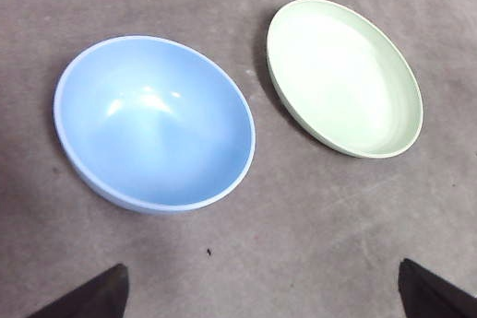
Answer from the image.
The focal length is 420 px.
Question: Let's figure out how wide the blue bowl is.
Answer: roughly 13.8 cm

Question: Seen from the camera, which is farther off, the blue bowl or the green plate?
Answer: the green plate

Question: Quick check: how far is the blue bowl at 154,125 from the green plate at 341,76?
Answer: roughly 23.8 cm

